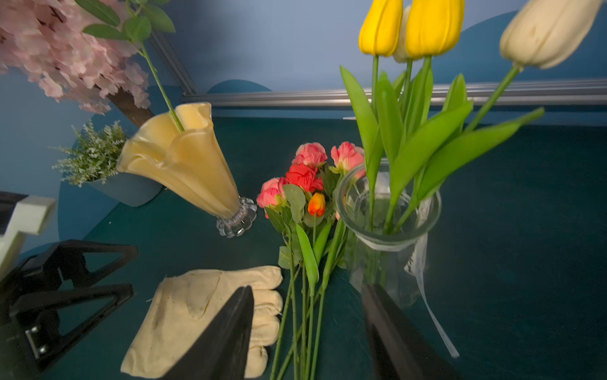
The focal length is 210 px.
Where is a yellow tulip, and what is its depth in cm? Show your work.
Location: (378, 37)
Edge pixels: (363, 23), (399, 29)
Size in pixels = sqrt((399 - 363)^2 + (29 - 23)^2) = 36 px
True size ≈ 2.9 cm
Depth = focal length * true size / size in pixels = 210 * 2.9 / 36 = 16.9 cm
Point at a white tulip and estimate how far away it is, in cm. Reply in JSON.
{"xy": [544, 33], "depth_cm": 11.7}
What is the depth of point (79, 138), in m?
0.522
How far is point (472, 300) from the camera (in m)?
0.285
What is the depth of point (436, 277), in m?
0.313
